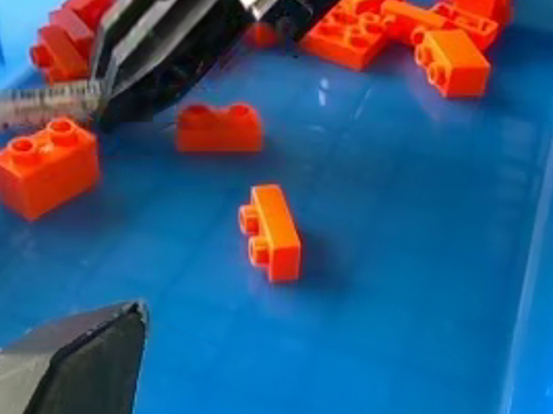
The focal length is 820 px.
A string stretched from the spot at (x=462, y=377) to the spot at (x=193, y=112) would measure 138 mm.
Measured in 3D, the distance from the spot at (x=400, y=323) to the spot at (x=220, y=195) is 80 mm.
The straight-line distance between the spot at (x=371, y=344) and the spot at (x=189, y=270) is 62 mm.
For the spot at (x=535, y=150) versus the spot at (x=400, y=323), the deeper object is the spot at (x=535, y=150).
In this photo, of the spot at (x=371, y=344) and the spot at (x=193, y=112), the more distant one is the spot at (x=193, y=112).
